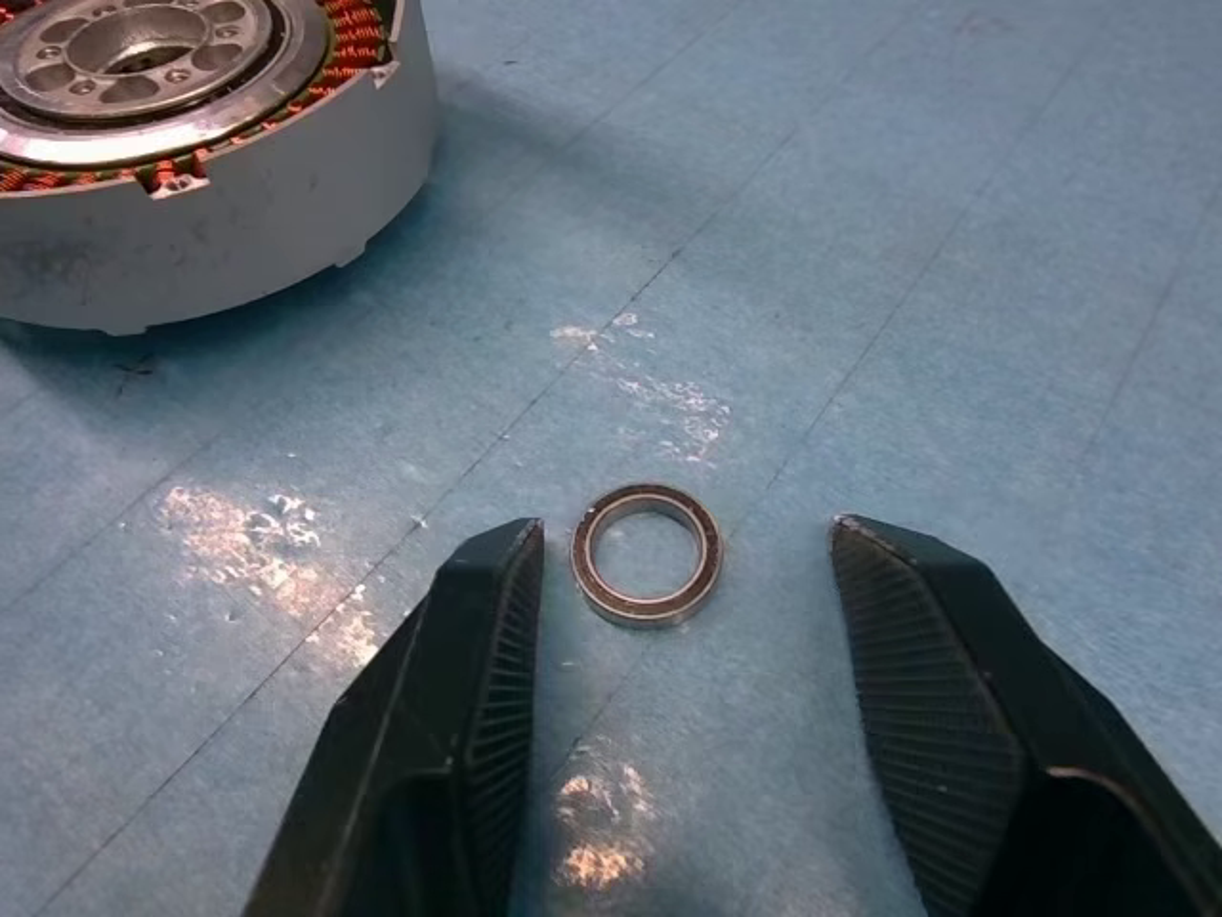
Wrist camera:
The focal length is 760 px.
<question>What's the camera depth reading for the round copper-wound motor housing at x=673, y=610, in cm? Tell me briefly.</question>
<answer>10.0 cm or so.</answer>
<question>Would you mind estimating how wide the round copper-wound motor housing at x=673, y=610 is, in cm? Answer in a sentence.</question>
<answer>It measures about 2.1 cm.</answer>
